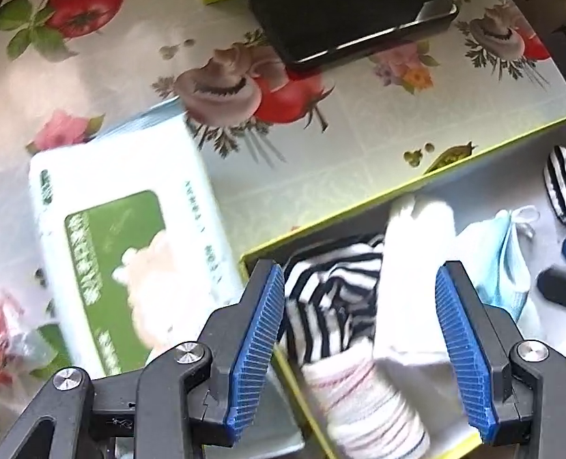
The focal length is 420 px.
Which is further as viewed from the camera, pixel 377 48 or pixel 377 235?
pixel 377 48

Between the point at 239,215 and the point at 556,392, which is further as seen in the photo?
the point at 239,215

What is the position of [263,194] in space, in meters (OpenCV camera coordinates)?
(-0.012, -0.021, 0.251)

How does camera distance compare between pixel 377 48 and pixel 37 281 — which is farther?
pixel 377 48

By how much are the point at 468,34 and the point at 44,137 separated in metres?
0.337

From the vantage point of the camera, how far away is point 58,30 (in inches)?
10.09

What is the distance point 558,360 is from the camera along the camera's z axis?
0.227ft

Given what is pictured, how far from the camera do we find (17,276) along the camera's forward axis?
0.725ft

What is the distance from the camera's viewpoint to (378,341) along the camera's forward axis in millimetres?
195

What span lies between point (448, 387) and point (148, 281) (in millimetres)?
158

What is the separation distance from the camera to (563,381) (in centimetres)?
6.3

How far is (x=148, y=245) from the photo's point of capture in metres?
0.172

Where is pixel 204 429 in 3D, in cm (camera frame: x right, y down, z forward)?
(-1.6, 3.9, 7.4)

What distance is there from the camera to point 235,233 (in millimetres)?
244

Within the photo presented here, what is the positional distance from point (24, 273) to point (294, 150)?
0.189 metres

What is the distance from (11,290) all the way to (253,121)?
0.191 metres

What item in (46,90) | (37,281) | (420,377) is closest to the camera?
(420,377)

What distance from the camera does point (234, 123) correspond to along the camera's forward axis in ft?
0.848

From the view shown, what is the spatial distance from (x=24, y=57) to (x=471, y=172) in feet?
1.083

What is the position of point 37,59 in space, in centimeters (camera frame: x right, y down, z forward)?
(-18.5, -11.2, 25.0)

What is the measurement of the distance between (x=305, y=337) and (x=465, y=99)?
0.211 metres

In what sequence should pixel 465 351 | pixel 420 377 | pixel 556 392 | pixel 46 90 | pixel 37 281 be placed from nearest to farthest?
pixel 556 392 < pixel 465 351 < pixel 420 377 < pixel 37 281 < pixel 46 90

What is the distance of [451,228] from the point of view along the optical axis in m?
0.231
